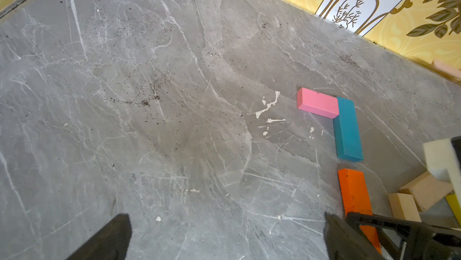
### What lateral correction lines the TCP up with the yellow block at pixel [456, 209]?
A) right: 33 cm
B) left: 33 cm
A

### The yellow block at pixel [456, 209] — how far ahead of the fingertips along the approach axis?
A) 13 cm
B) 9 cm
A

